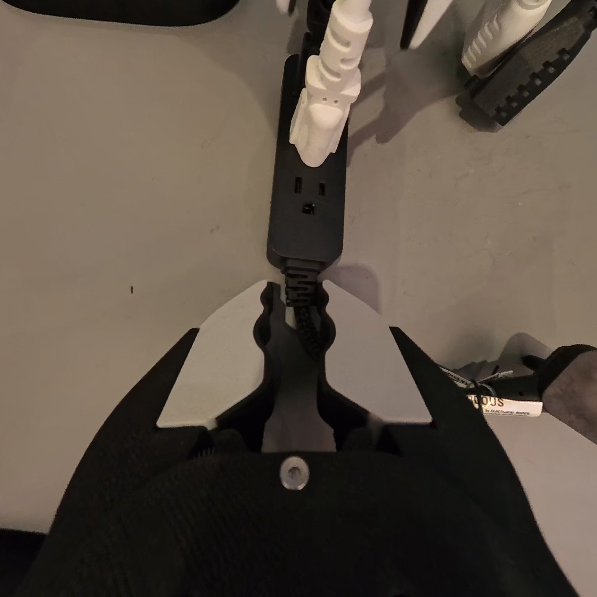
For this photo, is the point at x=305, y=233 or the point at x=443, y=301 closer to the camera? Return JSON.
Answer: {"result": "point at x=305, y=233"}
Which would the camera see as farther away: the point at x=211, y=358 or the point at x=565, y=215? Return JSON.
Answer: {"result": "point at x=565, y=215"}
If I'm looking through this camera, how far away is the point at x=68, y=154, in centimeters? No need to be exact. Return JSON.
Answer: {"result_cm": 16}
